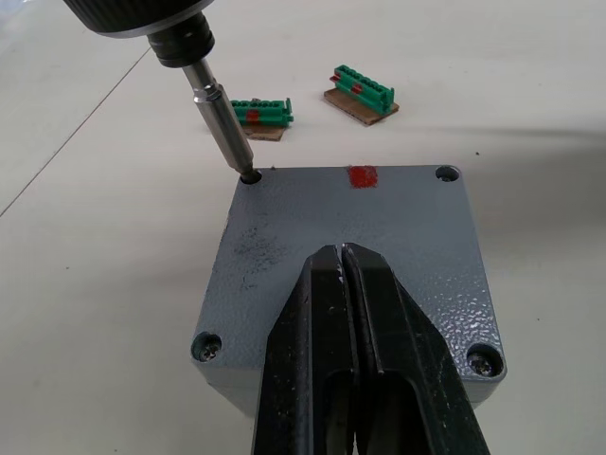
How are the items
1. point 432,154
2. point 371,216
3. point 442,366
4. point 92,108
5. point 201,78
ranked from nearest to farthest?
point 442,366
point 201,78
point 371,216
point 432,154
point 92,108

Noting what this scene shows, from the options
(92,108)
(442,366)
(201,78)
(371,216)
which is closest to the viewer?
(442,366)

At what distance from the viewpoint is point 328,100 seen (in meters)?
0.25

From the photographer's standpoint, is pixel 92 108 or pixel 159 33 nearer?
pixel 159 33

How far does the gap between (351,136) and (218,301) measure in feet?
0.51

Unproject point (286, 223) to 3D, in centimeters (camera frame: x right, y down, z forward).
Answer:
(-0.6, -0.1, 11.5)

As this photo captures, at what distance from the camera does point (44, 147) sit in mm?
237

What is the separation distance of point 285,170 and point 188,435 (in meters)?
0.10

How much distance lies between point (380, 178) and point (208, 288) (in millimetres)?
65

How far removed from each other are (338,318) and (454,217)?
62 mm

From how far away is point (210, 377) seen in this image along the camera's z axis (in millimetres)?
94

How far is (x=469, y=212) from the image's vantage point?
0.11m

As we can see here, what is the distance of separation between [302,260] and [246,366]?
0.108 feet

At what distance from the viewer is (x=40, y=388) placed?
138 mm

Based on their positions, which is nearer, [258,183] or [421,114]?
[258,183]

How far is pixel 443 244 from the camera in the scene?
0.347ft

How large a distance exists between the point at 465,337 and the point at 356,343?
0.117 feet

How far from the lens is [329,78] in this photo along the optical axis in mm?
250

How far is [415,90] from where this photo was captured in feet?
0.82

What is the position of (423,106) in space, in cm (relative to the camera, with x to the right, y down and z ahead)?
(7.7, -7.8, 23.9)

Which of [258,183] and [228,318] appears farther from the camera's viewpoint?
[258,183]

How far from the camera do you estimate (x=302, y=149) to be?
0.22 metres

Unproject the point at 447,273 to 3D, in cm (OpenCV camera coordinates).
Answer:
(3.8, 1.3, 10.0)
